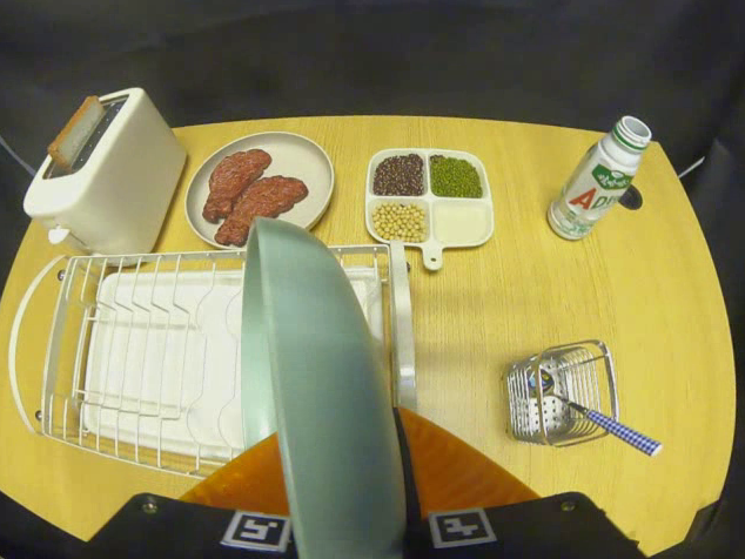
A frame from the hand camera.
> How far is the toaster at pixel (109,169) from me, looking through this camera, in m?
0.344
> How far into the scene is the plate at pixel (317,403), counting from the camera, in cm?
7.9
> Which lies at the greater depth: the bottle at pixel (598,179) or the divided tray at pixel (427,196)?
divided tray
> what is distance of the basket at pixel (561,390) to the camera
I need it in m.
0.338
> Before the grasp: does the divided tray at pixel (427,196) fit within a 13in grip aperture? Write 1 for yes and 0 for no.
1
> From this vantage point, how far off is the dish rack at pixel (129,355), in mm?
382
